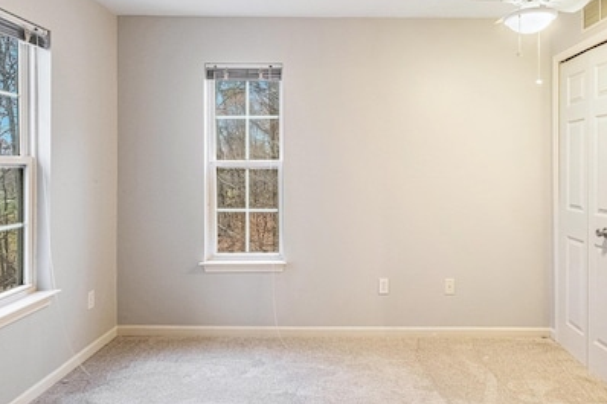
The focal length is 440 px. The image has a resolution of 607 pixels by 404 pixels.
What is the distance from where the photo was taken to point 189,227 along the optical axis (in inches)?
146

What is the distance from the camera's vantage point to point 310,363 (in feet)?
10.4

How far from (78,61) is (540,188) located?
356cm

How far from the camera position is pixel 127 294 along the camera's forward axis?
3781mm

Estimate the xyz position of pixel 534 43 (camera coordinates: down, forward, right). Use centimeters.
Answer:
(-126, 330, 184)

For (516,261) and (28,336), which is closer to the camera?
(28,336)

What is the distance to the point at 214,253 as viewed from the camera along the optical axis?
3799 mm

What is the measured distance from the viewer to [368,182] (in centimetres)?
354

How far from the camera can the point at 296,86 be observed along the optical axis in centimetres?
354

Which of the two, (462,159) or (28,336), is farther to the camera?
(462,159)

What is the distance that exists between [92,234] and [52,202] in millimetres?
519

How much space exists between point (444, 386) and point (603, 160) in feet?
5.72

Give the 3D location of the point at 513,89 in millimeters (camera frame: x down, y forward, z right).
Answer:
(-906, 3363, 1685)

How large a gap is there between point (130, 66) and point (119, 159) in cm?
76

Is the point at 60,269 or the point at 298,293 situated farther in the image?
the point at 298,293

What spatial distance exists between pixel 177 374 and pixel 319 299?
1157mm

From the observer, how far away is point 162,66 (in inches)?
143

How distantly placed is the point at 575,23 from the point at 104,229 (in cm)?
382

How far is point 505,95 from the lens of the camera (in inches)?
133

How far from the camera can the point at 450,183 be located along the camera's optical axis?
3.48m

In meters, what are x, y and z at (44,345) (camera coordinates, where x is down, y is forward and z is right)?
(0.86, 2.93, -1.56)
